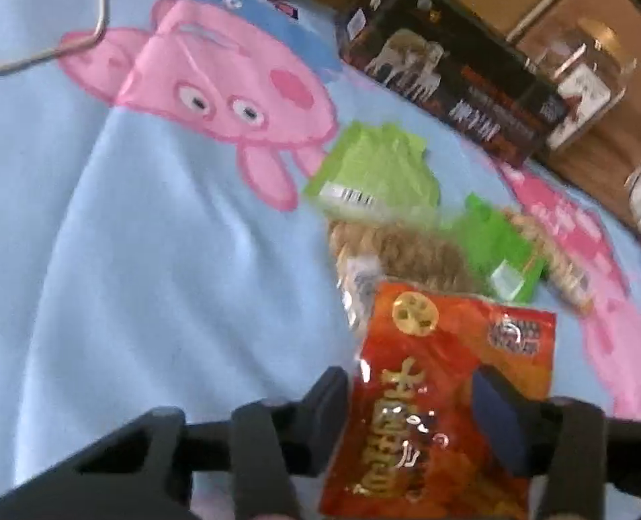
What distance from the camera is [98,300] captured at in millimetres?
134

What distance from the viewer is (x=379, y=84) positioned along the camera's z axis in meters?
0.361

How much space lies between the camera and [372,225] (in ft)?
0.684

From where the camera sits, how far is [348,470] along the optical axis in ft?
0.444

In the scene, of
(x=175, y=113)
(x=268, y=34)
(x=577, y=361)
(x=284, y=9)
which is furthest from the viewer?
(x=284, y=9)

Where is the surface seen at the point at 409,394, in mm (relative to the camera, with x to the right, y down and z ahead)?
(26, 41, 144)

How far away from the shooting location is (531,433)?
0.095m

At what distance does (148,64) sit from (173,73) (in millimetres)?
13

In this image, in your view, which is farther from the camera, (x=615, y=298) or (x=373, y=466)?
(x=615, y=298)

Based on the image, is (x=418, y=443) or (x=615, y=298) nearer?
(x=418, y=443)

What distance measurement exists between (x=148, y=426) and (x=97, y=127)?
0.124m

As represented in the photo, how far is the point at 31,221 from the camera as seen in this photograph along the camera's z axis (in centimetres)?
13.3

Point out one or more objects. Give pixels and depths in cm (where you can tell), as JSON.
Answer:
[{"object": "red-orange foil snack packet", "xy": [447, 338], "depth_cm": 15.3}, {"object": "long black box", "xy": [454, 69], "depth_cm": 35.7}, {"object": "white cable", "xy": [101, 3]}]

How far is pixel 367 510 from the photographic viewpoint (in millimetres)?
130

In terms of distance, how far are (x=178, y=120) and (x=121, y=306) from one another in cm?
9.4

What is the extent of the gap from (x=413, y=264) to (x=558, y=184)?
1.220ft

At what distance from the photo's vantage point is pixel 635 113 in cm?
59.9

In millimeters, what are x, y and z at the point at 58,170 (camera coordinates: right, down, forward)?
(-89, -29, 149)
